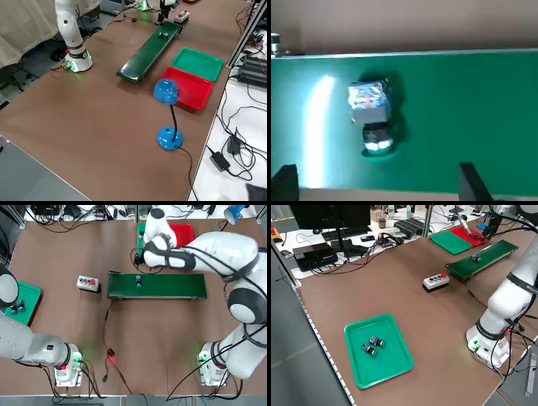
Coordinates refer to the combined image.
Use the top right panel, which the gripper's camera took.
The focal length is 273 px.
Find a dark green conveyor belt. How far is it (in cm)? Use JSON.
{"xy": [507, 118], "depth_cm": 26.7}
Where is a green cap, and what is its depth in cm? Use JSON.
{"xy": [378, 152], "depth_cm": 27.8}
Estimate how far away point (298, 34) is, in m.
0.364
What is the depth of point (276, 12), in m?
0.364
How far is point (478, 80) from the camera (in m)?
0.265
